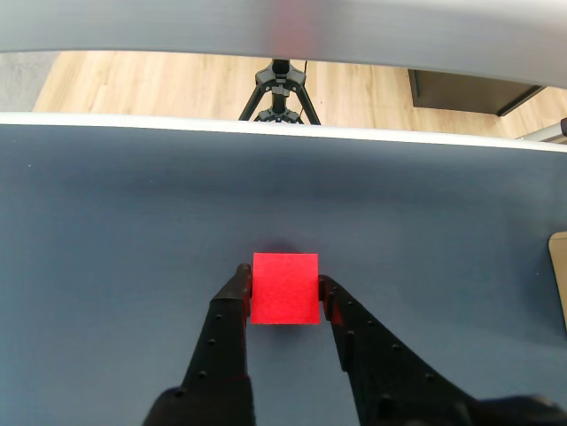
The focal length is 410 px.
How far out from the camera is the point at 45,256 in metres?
0.19

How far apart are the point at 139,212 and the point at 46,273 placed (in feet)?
0.21

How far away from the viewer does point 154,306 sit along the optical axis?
0.616 ft

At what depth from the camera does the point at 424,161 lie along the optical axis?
228 mm

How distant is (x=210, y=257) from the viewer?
199mm

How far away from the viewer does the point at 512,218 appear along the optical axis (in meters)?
0.22

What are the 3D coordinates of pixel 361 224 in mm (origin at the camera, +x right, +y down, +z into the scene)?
(46, 12, 211)

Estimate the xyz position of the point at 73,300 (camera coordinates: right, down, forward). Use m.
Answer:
(-0.105, 0.051, 0.184)

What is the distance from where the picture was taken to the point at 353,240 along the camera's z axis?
0.681ft

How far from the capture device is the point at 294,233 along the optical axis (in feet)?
0.68

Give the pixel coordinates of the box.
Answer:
(560,265)

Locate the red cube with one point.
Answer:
(284, 290)

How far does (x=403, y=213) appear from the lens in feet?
0.70

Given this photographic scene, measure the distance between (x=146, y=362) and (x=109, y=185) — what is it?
9.8 cm

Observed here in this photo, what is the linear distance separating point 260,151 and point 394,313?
4.47 inches

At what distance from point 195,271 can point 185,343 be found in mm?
37

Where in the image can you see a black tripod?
[280,93]
